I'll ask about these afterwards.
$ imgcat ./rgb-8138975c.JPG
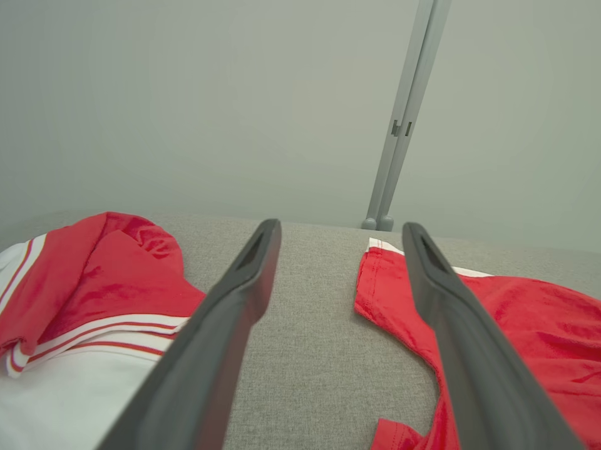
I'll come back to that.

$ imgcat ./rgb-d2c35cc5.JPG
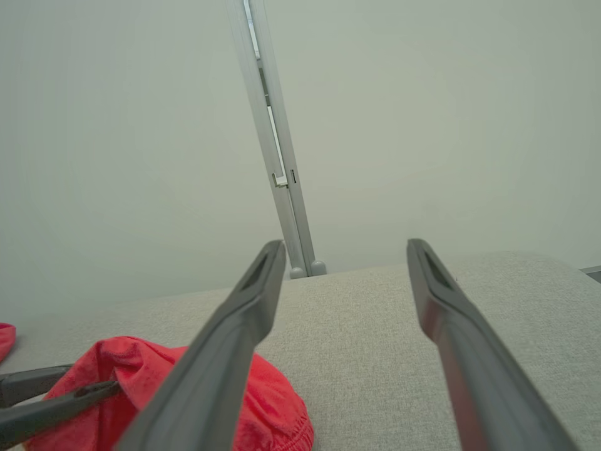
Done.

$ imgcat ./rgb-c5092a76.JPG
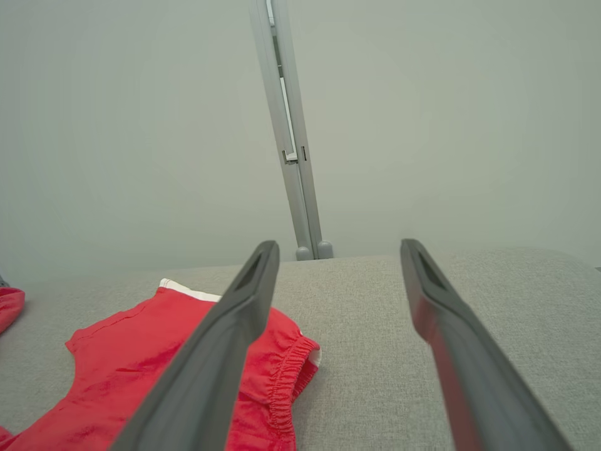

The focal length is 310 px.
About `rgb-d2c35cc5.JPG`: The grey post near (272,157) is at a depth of 730 mm.
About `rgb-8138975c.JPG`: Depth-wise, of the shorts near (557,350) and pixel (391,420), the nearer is pixel (391,420).
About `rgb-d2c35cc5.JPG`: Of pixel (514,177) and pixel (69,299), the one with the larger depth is pixel (69,299).
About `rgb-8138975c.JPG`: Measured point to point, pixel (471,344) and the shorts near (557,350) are 305 mm apart.
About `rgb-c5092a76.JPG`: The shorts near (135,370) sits 312 mm from the camera.
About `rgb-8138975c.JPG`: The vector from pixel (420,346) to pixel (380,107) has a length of 528 mm.
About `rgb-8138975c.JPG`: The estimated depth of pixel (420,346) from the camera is 252 mm.
